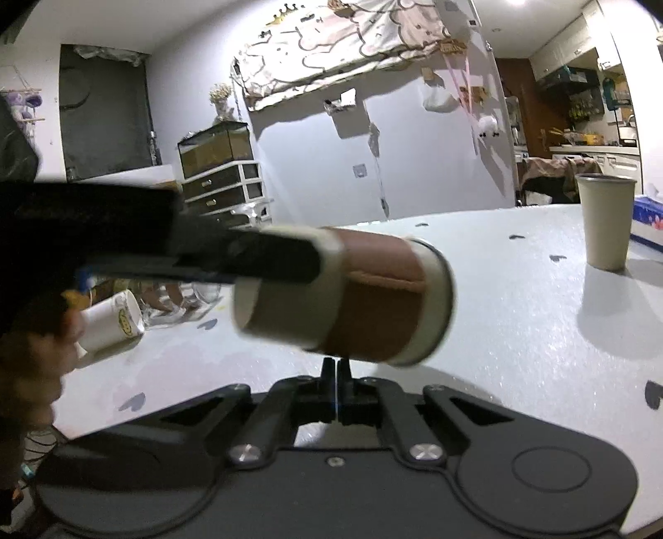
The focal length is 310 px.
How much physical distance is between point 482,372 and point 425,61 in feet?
4.226

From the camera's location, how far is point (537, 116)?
7.854 ft

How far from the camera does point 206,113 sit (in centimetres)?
129.7

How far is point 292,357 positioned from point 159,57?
1.995 meters

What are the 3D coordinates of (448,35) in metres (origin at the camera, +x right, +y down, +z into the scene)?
(0.432, -0.995, 0.849)

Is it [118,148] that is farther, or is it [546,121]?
[546,121]

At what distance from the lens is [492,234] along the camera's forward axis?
1.507 ft

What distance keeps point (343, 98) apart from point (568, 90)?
2.607 metres

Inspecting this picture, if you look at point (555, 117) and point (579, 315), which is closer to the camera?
point (579, 315)

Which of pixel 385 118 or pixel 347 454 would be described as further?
pixel 385 118

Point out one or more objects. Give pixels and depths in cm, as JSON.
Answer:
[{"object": "white table", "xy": [518, 324], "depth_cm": 22.1}, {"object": "white cup", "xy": [112, 321], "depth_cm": 32.3}]

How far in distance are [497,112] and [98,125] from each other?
1837mm

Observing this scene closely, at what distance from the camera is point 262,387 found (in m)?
0.221

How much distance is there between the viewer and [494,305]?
25.9 centimetres

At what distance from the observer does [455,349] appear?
214 mm

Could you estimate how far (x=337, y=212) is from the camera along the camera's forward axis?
1355 millimetres

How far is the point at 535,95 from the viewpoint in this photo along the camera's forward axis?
2.301 metres

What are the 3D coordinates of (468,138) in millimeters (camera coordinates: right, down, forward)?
(528, -612, 1073)
